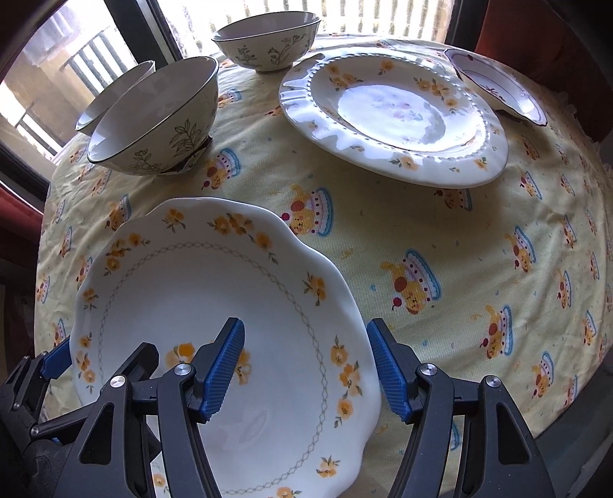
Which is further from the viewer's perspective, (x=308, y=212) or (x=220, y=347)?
(x=308, y=212)

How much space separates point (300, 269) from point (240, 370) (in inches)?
2.78

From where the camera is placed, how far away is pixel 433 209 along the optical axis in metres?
0.150

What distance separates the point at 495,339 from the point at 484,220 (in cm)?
9.1

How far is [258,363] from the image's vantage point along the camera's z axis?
0.407 feet

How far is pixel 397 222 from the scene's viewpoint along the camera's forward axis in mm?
149

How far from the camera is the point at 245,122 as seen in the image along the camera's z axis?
18.5 centimetres

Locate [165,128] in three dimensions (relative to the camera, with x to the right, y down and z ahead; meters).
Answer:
(-0.085, -0.082, 0.109)

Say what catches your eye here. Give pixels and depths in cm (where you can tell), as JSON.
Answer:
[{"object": "small purple-edged dish", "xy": [498, 84]}, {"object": "beaded-rim flowered plate", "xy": [394, 114], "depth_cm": 17.2}]

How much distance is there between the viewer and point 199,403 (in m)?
0.063

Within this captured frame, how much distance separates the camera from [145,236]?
131 millimetres

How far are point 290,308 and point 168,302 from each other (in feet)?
0.280

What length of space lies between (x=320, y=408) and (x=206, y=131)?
20.0 cm

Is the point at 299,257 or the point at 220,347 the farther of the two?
the point at 299,257

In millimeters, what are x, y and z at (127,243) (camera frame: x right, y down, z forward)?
(-122, -13, 129)

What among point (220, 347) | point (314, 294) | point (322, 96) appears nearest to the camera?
point (220, 347)

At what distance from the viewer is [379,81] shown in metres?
0.184

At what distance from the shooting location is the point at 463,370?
0.117 metres
